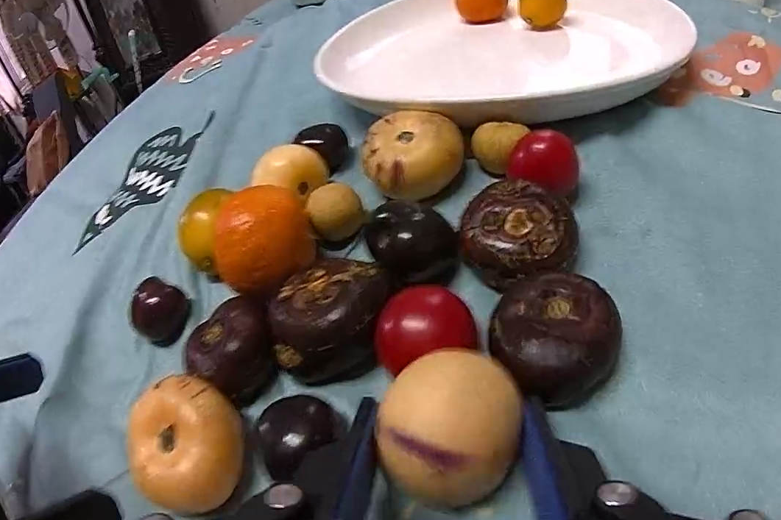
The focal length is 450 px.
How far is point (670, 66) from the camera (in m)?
0.186
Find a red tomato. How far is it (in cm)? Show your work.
Position in the image: (427, 328)
Edge pixels: (374, 340), (470, 309)
Size in the image = √((470 − 374)² + (340 − 309)²) = 101 px
True size ≈ 3.0 cm
Distance = focal length × true size / size in the image = 450 × 3.0 / 101 = 13.4 cm
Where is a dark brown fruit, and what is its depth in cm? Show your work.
Position in the image: (556, 335)
Edge pixels: (516, 282), (602, 385)
Size in the image = √((602 − 516)² + (385 − 282)²) = 134 px
True size ≈ 4.0 cm
Distance = focal length × true size / size in the image = 450 × 4.0 / 134 = 13.4 cm
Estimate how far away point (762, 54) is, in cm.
22.2
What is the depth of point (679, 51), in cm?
20.3
